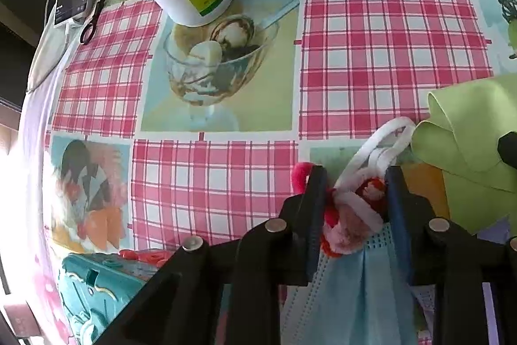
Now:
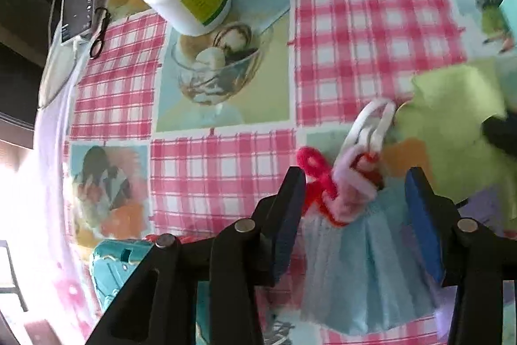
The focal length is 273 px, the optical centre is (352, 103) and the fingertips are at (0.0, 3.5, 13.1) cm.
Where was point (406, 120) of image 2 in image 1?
[423, 141]
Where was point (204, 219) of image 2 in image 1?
[187, 234]
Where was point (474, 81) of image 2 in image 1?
[497, 98]
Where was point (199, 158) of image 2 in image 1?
[185, 166]
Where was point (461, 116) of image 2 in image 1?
[482, 137]
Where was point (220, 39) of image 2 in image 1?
[218, 32]
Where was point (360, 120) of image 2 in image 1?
[374, 140]
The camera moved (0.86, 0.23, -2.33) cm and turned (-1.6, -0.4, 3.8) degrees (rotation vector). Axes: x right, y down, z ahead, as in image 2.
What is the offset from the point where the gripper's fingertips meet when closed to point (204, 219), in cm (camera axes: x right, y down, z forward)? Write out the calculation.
In image 1: (187, 234)
Lens distortion: too large to triangulate
Depth ≈ 15.4 cm
Right of the camera ≈ -10.2 cm
Down from the camera ≈ 7.9 cm
Offset = (right, down, depth) - fingertips = (-10.2, 7.9, 15.4) - (0.0, 3.5, 13.1) = (-10.2, 4.4, 2.3) cm
Between the fingers? no
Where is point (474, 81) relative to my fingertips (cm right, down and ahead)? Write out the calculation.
In image 1: (497, 98)
Lens distortion: too large to triangulate
Depth ≈ 15.9 cm
Right of the camera ≈ 7.6 cm
Down from the camera ≈ -1.4 cm
Offset = (right, down, depth) - fingertips = (7.6, -1.4, 15.9) - (0.0, 3.5, 13.1) = (7.6, -4.9, 2.8) cm
Between the fingers? no
